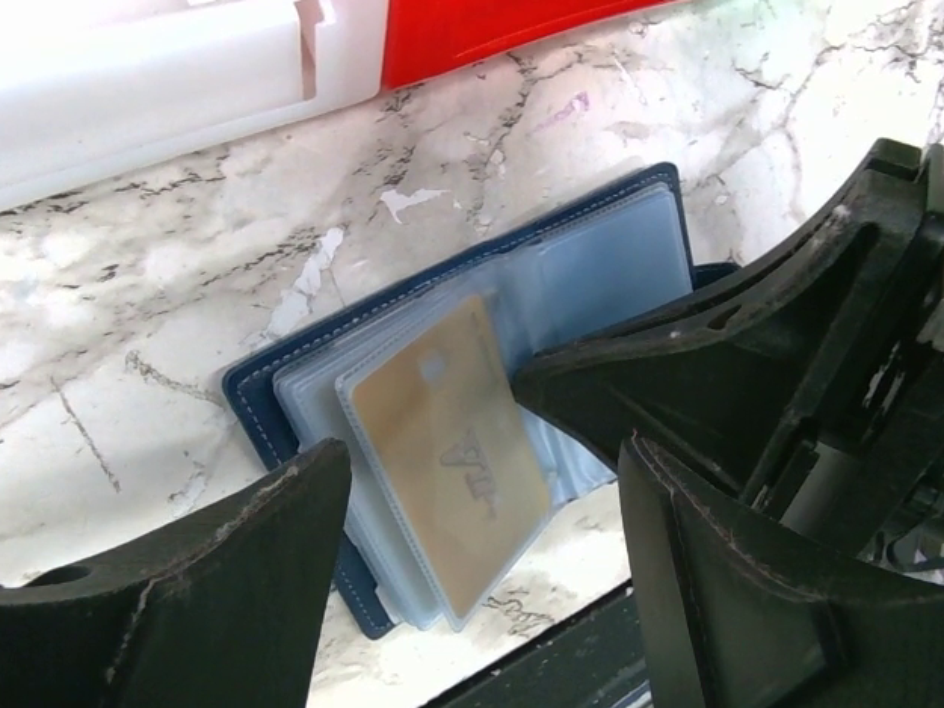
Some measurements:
**Question:** how far ahead of the gripper tips is the gold card along its axis
**Answer:** approx. 0.029 metres

**Question:** left or right of the jaws: the gold card
**Answer:** left

